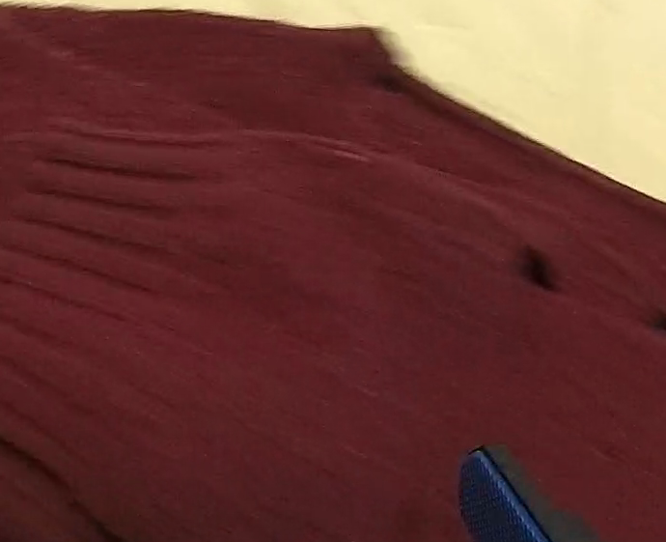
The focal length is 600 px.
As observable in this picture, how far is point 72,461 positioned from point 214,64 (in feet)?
0.506

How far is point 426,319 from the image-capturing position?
0.188m

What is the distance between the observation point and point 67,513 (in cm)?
14.7

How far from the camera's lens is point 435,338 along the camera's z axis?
18.8 cm

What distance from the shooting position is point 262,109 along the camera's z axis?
0.704ft

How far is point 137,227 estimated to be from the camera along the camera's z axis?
0.176 m

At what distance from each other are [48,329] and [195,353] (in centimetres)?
4.4

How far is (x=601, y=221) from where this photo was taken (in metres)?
0.223

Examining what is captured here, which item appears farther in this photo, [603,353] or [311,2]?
[311,2]

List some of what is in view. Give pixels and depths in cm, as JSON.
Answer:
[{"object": "sweater", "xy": [276, 308], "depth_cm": 17.5}]

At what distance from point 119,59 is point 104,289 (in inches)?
4.12

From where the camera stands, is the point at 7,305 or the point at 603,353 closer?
the point at 7,305

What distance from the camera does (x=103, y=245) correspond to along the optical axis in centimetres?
17.3

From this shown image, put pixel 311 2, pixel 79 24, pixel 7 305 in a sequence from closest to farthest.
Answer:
pixel 7 305
pixel 79 24
pixel 311 2

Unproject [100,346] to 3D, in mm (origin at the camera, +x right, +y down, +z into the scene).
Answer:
(-66, 22, 160)

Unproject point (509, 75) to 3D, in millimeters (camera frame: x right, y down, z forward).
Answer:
(85, -89, 260)

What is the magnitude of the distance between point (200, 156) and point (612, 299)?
159mm

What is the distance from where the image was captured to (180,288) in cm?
17.2
